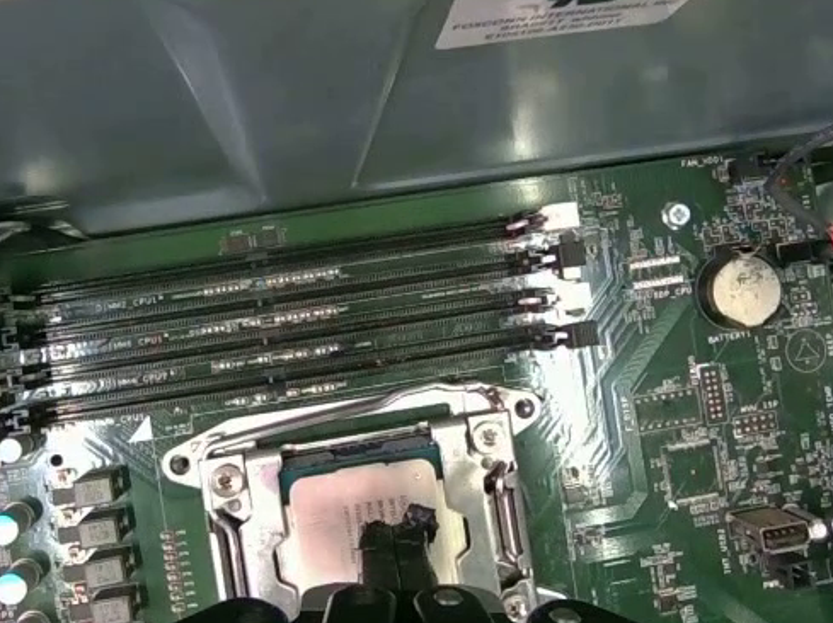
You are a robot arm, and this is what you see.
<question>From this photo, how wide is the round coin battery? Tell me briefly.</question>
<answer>Roughly 0.9 inches.</answer>
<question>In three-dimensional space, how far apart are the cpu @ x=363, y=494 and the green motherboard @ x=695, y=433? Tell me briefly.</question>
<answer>Roughly 3.8 inches.</answer>
